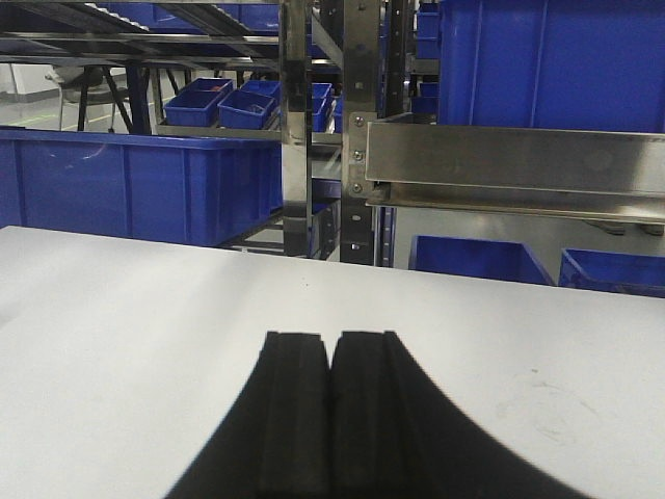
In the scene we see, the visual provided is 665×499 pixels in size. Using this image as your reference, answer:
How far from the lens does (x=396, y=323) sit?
1.739ft

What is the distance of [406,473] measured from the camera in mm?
71

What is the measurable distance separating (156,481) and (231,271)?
31.2 cm

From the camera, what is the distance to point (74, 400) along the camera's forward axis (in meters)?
0.42

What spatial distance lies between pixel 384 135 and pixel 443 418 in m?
0.55

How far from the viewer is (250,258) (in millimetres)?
672

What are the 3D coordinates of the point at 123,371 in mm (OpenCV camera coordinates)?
(-182, 123, 457)

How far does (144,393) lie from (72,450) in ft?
0.23

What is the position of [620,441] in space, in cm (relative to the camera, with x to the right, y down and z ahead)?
(21.8, 15.7, 38.7)

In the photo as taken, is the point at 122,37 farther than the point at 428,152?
Yes

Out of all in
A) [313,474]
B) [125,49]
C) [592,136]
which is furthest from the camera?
[125,49]

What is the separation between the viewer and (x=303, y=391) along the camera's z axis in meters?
0.09

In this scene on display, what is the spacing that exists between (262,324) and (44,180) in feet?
1.73

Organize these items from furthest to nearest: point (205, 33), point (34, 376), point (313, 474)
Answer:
1. point (205, 33)
2. point (34, 376)
3. point (313, 474)

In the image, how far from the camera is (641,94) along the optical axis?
22.07 inches

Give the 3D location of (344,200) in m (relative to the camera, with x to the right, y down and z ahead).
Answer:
(0.023, -0.050, 0.784)

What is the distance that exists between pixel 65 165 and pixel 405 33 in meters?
0.78

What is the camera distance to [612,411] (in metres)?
0.42

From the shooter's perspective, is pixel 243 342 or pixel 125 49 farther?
pixel 125 49

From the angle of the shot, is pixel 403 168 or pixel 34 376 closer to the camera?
pixel 34 376

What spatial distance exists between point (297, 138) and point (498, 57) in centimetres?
29.0

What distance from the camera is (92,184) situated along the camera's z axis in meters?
0.82

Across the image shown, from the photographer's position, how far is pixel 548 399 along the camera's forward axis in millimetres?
428
